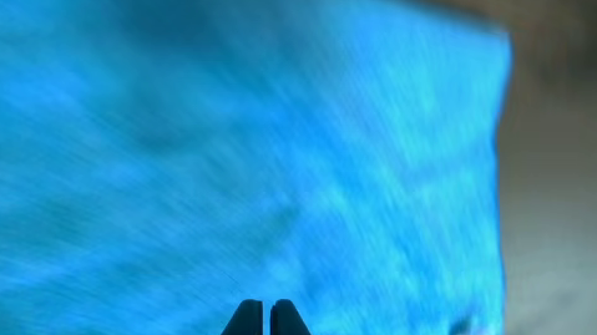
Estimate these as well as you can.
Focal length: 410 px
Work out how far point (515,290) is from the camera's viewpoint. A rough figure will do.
Approx. 30 cm
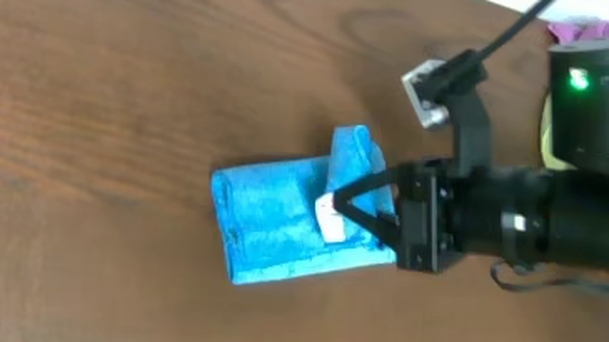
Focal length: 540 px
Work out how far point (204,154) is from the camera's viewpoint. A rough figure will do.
Approx. 48 cm
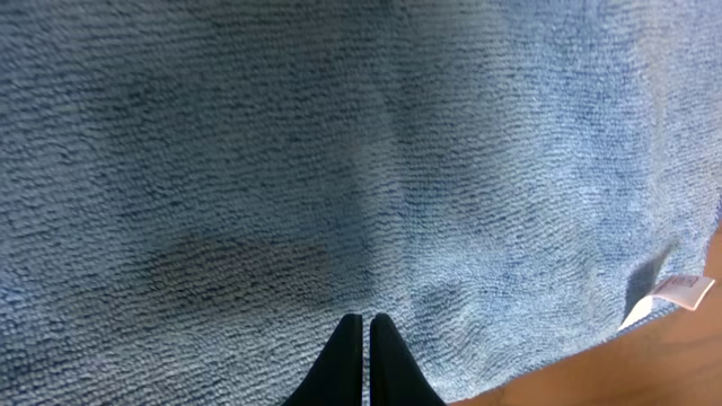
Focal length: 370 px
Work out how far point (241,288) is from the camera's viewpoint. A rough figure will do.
Approx. 9 cm
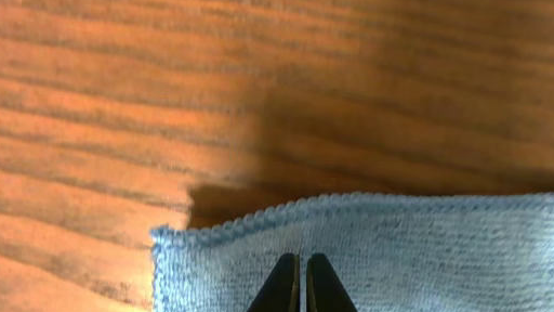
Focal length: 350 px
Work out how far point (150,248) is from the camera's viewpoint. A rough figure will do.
Approx. 11 cm
